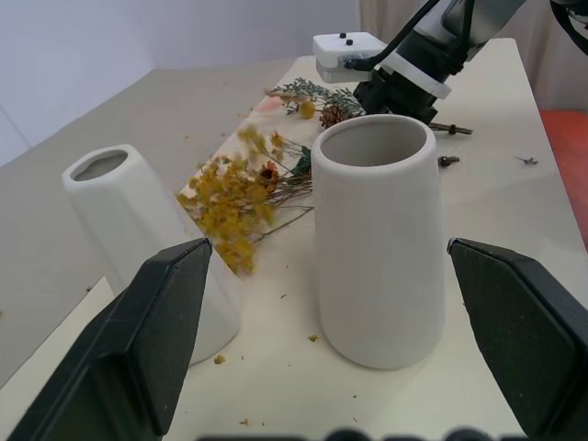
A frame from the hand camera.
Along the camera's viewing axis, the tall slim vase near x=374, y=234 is 16.0 cm out.
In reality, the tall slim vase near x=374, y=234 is 6.4 cm wide.
